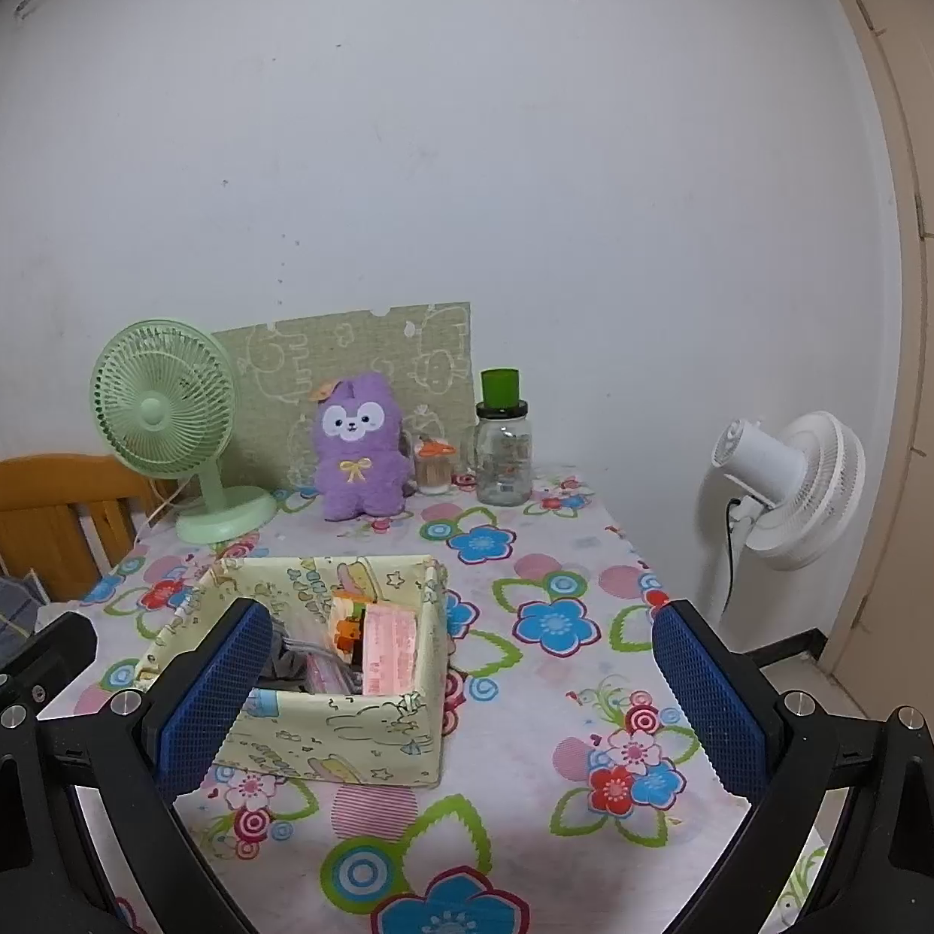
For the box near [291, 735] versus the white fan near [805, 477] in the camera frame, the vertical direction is down.
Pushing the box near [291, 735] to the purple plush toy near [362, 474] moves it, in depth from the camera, farther
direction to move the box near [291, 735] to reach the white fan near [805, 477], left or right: right
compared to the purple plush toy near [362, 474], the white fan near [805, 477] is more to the right in this shot.
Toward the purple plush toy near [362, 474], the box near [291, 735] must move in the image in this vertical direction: up.
